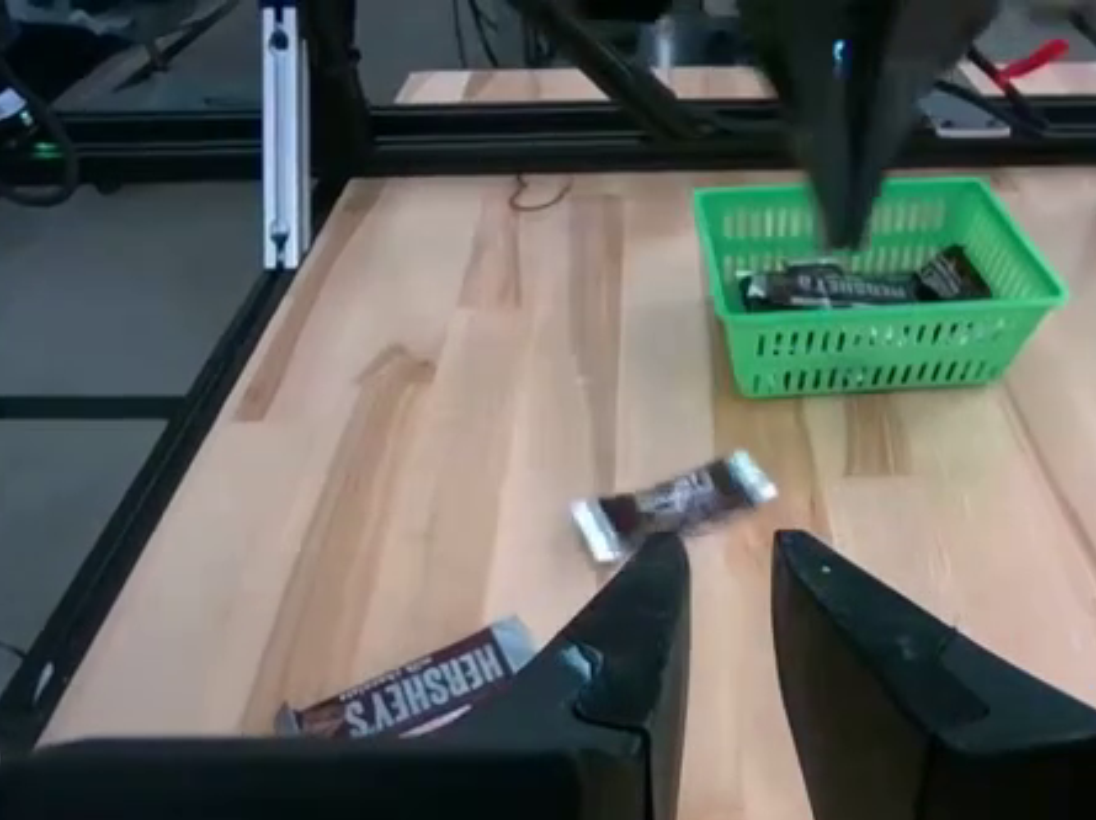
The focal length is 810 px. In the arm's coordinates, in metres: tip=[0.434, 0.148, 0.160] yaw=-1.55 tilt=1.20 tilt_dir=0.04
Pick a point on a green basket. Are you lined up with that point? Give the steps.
Green basket: at (924, 345)
Spot straight below the gripper: below the image
Error right in the image ≈ 0.098 m
Error up in the image ≈ 0.220 m
Image right, in the arm's axes = (cos(yaw), sin(yaw)) = (cos(-1.55), sin(-1.55)) = (0.021, -1.000)
Image up, in the arm's axes = (-sin(yaw), cos(yaw)) = (1.000, 0.021)
Move = error right × image right + error up × image up = 0.098 × (0.021, -1.000) + 0.220 × (1.000, 0.021) = (0.222, -0.093) m
New position = tip + move = (0.434, 0.148) + (0.222, -0.093) = (0.656, 0.055) m
Distance to move = √(0.222² + (-0.093)²) = 0.241 m
Lined up (within 0.02 m)? 0.241 ≥ 0.02, so no
